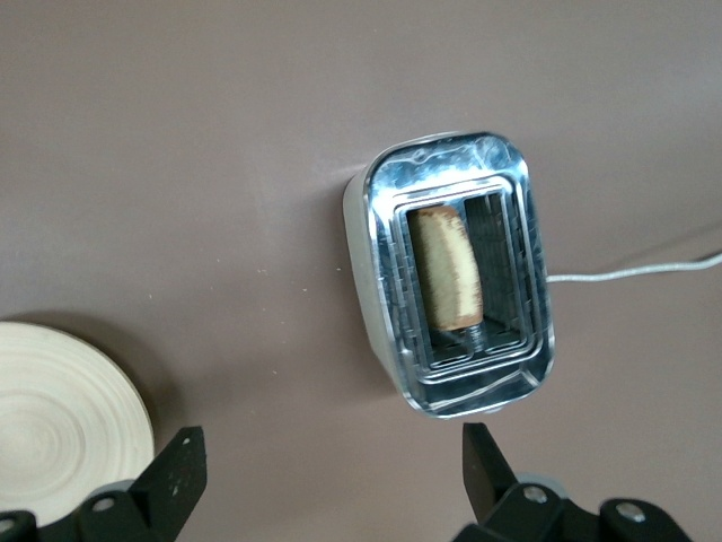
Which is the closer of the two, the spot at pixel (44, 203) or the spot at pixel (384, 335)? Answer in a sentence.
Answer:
The spot at pixel (384, 335) is the nearer one.
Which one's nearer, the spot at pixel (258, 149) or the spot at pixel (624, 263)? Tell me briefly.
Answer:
The spot at pixel (258, 149), by the look of it.
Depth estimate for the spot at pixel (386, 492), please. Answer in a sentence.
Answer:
That's 583 mm.
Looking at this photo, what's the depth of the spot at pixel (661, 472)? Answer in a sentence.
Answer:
The camera is 648 mm from the spot at pixel (661, 472).
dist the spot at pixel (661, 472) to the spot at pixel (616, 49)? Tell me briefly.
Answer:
Straight line: 610 mm.
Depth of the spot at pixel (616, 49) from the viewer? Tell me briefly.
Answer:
Close to 571 mm.
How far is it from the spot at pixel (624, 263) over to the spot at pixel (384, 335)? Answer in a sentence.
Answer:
They're about 407 mm apart.
